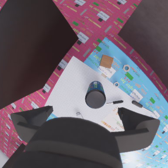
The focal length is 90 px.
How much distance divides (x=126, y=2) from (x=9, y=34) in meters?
1.324

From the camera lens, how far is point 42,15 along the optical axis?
34.6 cm

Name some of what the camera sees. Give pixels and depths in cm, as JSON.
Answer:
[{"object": "cube", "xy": [106, 61], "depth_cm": 30.0}, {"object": "screwdriver", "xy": [140, 105], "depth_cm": 33.5}, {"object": "nut", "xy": [117, 85], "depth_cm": 33.7}, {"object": "plug", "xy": [115, 102], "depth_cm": 35.0}, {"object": "can", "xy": [95, 95], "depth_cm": 22.7}]

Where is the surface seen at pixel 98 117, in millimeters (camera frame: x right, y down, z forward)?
(61, 145, 384)

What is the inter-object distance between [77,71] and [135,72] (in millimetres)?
225

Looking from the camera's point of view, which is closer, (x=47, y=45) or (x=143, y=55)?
(x=47, y=45)

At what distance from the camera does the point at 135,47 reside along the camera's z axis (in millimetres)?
875

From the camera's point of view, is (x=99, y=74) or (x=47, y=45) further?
(x=47, y=45)

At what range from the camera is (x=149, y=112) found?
349 mm

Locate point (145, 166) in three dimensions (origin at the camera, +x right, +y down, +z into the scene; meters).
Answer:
(0.474, 0.685, 0.436)

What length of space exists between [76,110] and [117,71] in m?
0.233

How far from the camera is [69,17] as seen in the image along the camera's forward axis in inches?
38.17

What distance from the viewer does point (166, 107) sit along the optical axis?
1.093 ft

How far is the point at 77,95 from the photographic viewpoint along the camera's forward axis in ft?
1.232

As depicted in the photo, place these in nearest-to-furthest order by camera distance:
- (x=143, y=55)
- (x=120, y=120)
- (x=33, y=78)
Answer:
1. (x=120, y=120)
2. (x=33, y=78)
3. (x=143, y=55)

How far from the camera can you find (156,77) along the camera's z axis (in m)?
0.964

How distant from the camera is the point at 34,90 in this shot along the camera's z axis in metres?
0.955

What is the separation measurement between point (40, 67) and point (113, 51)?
0.639 metres
